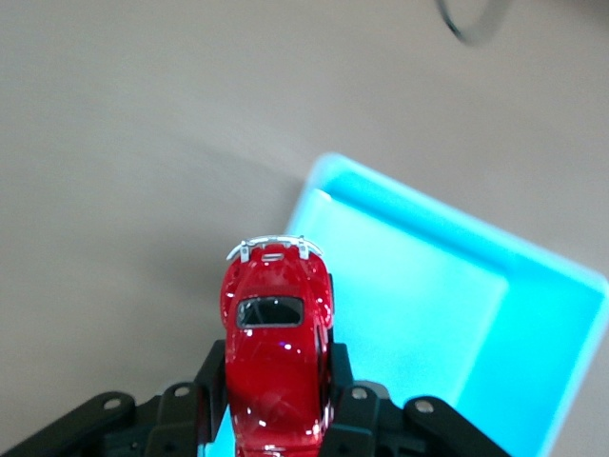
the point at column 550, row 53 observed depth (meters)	0.35
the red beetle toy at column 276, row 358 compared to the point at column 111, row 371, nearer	red beetle toy at column 276, row 358
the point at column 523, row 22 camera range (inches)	14
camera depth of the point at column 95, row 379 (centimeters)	32
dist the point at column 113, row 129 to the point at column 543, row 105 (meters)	0.40
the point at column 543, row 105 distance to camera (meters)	0.35
